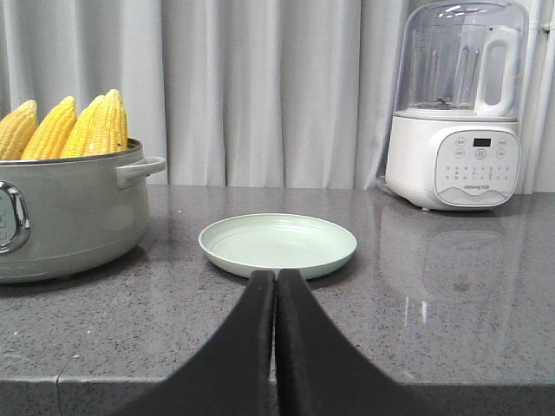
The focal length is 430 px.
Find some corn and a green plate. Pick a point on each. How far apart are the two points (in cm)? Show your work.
Corn: pixel (64, 126), depth ≈ 58.6 cm
Green plate: pixel (277, 243), depth ≈ 58.3 cm
Gap in the image plane ≈ 33.0 cm
Depth gap = 58.6 − 58.3 = 0.3 cm
Total distance = √(gap in the image plane² + depth gap²) = √(33.0² + 0.3²) = 33.0 cm
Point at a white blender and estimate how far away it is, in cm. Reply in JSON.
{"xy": [456, 108], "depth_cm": 79.7}
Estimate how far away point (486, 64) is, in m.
0.757
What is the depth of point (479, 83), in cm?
77.1
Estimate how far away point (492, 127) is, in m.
0.729
